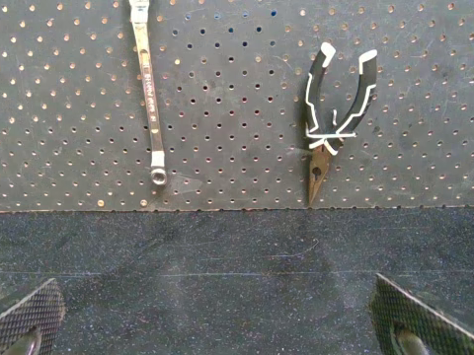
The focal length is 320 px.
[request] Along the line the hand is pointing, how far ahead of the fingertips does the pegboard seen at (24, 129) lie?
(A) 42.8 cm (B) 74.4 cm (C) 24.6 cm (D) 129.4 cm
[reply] (C)
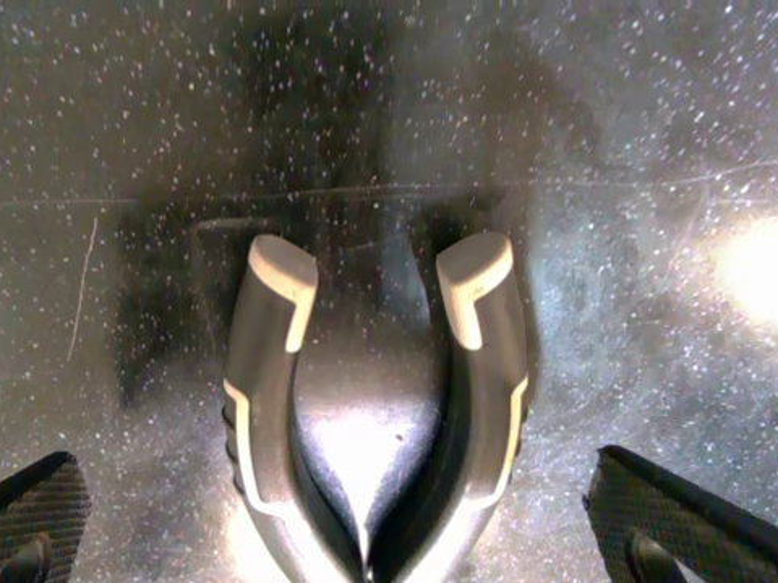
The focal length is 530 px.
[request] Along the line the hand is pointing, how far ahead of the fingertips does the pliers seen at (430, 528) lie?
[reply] 0.6 cm
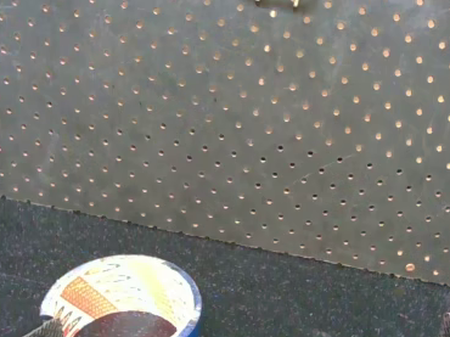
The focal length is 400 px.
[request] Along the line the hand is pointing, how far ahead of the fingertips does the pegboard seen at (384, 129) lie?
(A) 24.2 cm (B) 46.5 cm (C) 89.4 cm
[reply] (A)
